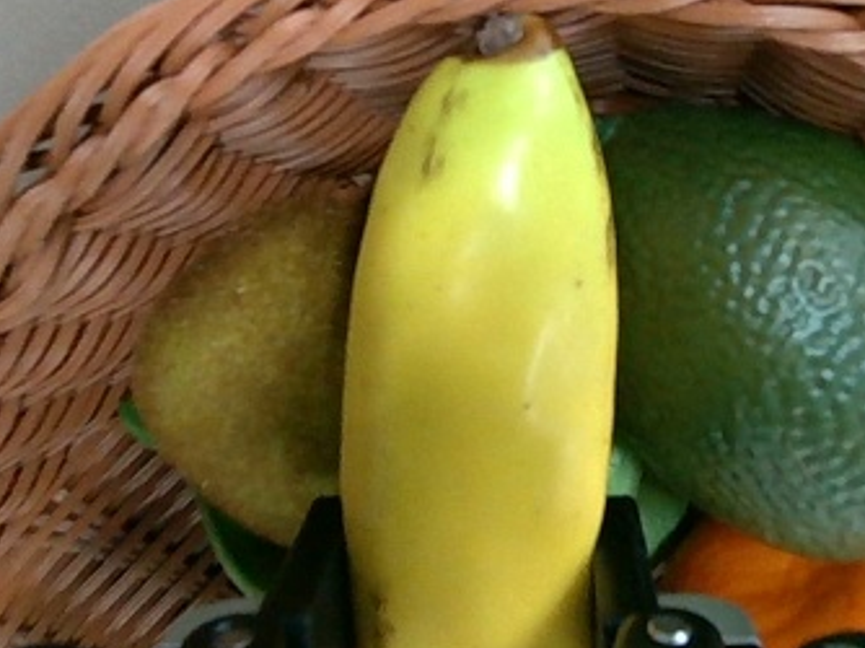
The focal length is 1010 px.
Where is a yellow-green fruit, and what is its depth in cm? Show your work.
Location: (252, 364)
Endpoints: (222, 513), (253, 216)
Size in the image = √((253 - 222)² + (513 - 216)²) = 299 px
Real size ≈ 5.0 cm
Depth = focal length × real size / size in the image = 1010 × 5.0 / 299 = 16.9 cm
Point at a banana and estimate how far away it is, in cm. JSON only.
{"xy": [477, 416], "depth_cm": 12.4}
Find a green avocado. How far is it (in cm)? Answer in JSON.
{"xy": [819, 338], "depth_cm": 14.2}
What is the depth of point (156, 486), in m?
0.221
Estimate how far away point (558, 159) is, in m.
0.124
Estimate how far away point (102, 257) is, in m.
0.162
